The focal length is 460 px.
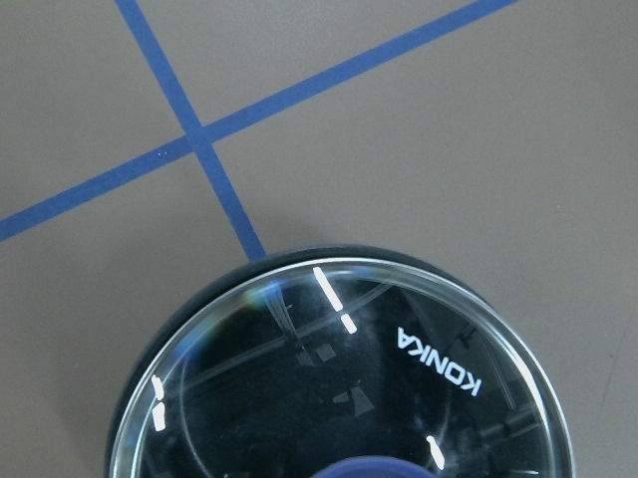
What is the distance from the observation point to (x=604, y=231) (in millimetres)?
278

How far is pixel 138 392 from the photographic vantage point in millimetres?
183

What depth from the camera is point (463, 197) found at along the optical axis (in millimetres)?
269

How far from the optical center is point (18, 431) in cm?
24.5

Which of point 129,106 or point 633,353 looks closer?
point 129,106

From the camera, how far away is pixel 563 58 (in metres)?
0.274

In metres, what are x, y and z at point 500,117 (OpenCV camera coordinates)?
(0.106, -0.073, 0.270)

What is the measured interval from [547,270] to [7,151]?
0.308 metres

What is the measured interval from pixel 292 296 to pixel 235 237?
0.069 meters

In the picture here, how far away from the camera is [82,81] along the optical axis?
0.807 ft

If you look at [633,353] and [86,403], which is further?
[633,353]

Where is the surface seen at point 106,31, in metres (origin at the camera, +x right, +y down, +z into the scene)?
(-0.114, -0.112, 0.247)

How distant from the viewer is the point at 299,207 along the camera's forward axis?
0.849 ft

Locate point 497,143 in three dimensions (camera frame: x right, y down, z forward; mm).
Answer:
(104, -57, 270)

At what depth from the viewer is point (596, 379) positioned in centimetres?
27.9

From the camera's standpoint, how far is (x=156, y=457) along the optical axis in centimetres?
19.4

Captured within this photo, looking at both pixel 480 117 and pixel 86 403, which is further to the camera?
pixel 480 117

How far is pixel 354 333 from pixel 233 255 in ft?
0.279

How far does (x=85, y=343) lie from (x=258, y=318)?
11.2cm

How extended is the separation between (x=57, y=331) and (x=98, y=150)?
0.099m

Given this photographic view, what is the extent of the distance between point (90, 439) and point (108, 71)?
0.199m
